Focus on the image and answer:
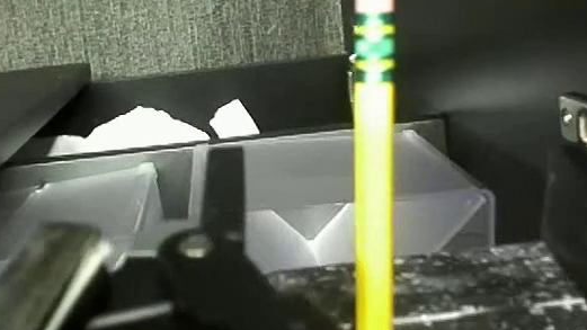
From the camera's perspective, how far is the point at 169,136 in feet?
2.691

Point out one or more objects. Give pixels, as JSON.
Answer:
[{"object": "pencil", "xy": [374, 176]}, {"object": "yellow shaft", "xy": [374, 221]}]

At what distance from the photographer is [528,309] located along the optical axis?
0.181 meters

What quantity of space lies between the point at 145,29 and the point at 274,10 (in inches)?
6.24

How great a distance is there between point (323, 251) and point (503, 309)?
0.233 meters

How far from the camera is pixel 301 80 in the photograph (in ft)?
2.925

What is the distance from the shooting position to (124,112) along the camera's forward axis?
886 millimetres

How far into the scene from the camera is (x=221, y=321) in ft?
0.314

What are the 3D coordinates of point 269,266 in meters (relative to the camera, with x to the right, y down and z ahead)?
(-0.012, 0.049, 0.408)

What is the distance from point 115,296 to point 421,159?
387 millimetres

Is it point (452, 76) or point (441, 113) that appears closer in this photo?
point (452, 76)

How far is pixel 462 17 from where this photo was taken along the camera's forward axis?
1.593 ft

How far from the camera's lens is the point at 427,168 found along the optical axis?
463 mm

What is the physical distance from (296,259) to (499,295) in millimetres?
231

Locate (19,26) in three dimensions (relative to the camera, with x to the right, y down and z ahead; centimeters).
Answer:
(-33.2, -16.9, 98.1)

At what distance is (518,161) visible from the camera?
1.377ft
